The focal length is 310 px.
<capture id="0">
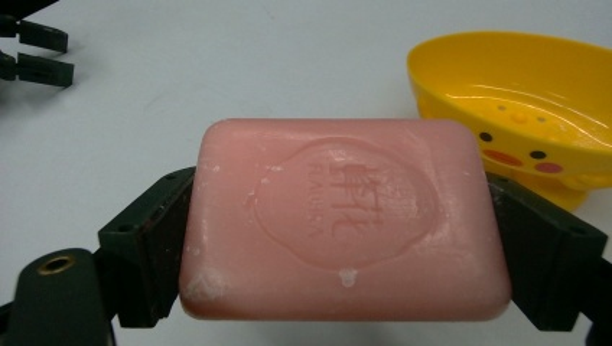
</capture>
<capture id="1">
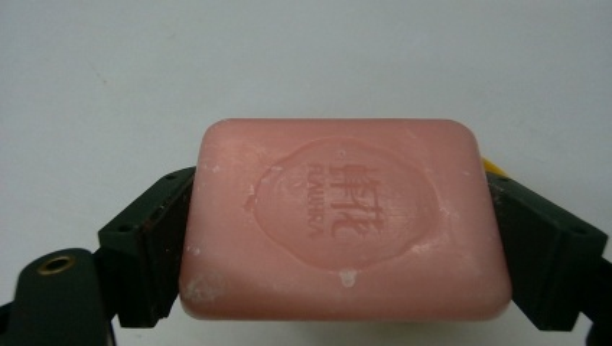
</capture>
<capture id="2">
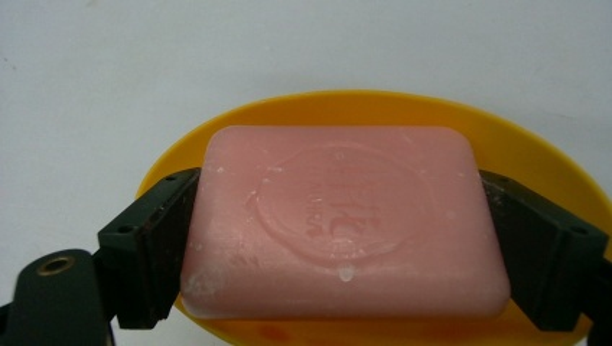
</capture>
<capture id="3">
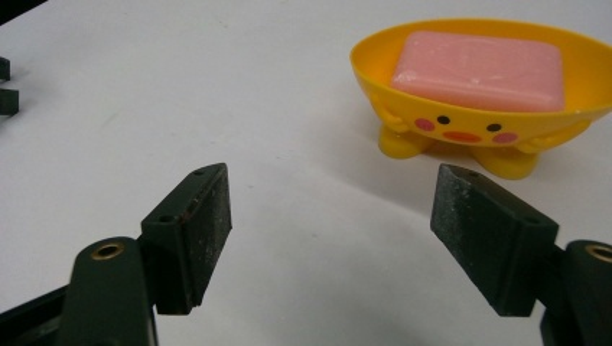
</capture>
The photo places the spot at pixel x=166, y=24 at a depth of 0.354m.
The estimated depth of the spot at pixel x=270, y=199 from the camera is 0.194m.
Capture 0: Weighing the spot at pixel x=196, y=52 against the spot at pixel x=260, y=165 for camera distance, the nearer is the spot at pixel x=260, y=165.
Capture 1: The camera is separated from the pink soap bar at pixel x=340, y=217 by 0.076m.
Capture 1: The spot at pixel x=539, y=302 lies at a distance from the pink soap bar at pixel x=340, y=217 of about 0.049m.
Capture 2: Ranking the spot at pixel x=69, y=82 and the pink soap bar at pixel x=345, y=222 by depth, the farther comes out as the spot at pixel x=69, y=82.
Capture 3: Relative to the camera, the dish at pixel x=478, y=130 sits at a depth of 0.144m.
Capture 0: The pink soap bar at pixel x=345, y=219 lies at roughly 0.076m from the camera.
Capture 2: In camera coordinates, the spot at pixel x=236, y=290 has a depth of 0.069m.
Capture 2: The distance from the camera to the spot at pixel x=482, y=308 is 0.069m.
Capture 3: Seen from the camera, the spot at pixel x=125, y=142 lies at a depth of 0.244m.
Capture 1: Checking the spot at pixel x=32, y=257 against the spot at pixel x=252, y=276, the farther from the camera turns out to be the spot at pixel x=32, y=257.
